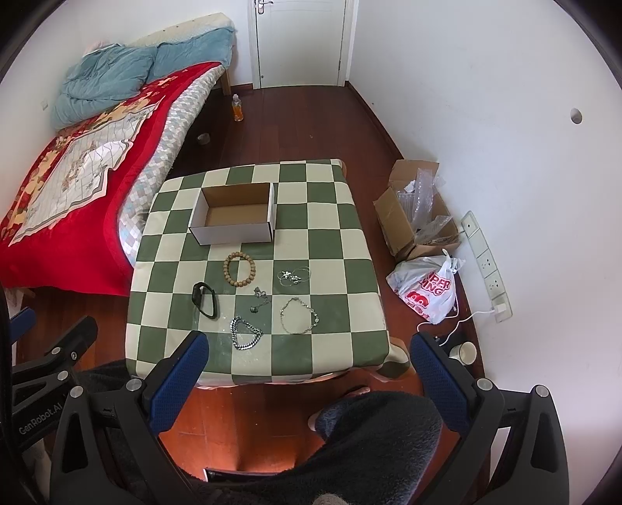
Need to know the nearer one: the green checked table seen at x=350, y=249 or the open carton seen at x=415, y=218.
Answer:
green checked table
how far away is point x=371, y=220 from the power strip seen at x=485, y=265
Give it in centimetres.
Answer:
57.3
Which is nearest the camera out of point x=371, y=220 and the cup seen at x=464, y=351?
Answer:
cup seen at x=464, y=351
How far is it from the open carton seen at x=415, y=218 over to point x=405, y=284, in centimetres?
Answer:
33.0
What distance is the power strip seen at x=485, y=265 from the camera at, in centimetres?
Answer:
71.0
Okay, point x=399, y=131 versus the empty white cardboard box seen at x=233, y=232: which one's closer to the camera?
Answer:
empty white cardboard box seen at x=233, y=232
